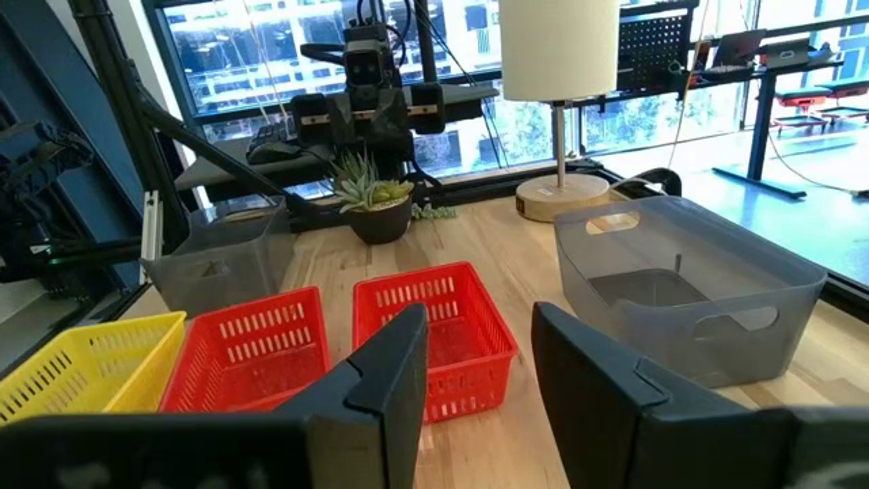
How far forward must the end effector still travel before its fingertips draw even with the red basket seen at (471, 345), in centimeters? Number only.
24.5
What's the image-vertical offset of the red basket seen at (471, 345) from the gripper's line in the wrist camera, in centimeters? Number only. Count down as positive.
16.7
